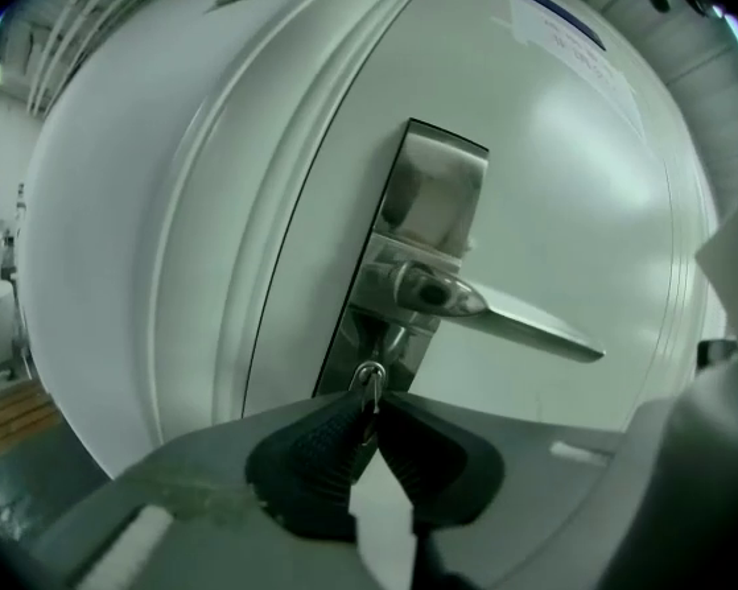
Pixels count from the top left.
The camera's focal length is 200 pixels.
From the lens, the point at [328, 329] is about fourteen centimetres away.
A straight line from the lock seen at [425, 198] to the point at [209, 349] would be twenty-one centimetres long.
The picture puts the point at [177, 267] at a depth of eleven centimetres.
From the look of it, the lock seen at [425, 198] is fourteen centimetres from the camera.
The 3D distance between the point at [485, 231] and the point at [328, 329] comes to fourteen centimetres.
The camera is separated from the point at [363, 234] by thirteen centimetres.
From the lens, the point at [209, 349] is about thirteen centimetres away.
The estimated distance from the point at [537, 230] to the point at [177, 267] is twenty-eight centimetres.
